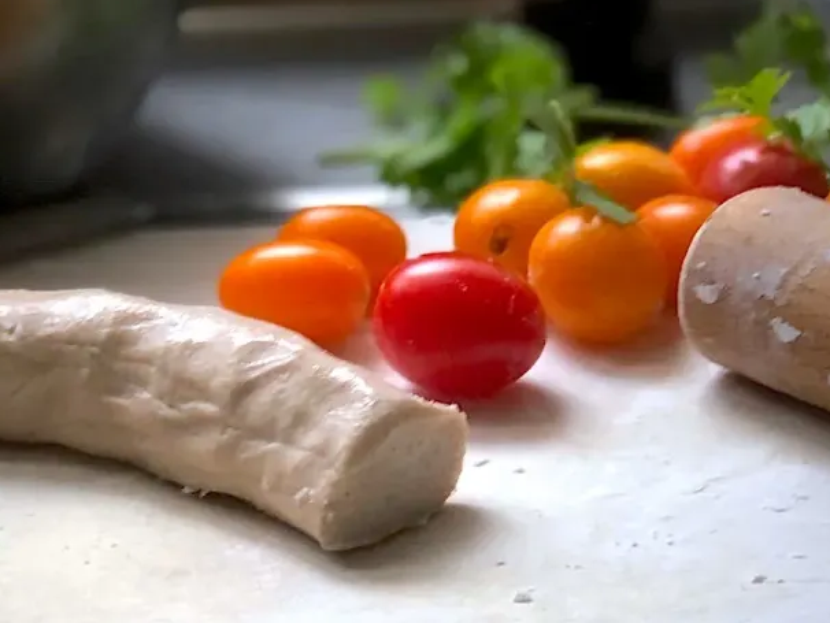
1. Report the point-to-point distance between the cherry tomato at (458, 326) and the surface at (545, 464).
3.3 cm.
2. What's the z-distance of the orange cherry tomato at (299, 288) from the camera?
54.5 cm.
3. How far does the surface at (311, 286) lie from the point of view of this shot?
54.6 cm.
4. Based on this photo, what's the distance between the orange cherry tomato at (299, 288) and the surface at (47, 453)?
6.2 cm.
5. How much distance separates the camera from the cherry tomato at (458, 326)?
52.7 cm.
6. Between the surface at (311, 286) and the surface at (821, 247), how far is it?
9.8 cm.
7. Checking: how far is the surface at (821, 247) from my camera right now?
52.2 cm.
